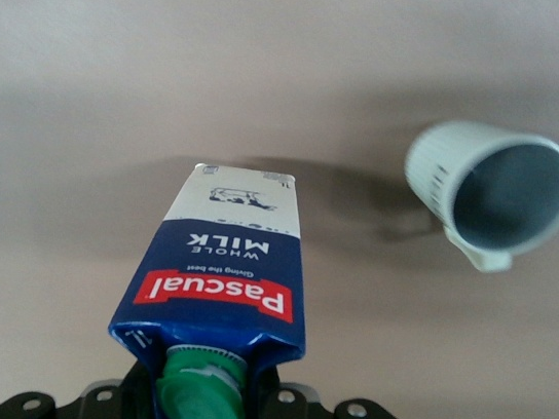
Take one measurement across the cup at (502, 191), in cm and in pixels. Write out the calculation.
Actual size ≈ 11.5 cm
Opposite edges: (449, 121), (541, 242)
Size in pixels = √((541 − 449)² + (242 − 121)²) = 152 px
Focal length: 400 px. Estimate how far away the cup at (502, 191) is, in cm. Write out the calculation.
Distance = focal length × actual size / size in pixels = 400 × 11.5 / 152 = 30.3 cm
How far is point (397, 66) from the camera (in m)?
0.322
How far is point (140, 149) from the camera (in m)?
0.367
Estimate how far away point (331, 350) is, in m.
0.441
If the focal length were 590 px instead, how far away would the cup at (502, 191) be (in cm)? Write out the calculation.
Distance = focal length × actual size / size in pixels = 590 × 11.5 / 152 = 44.6 cm
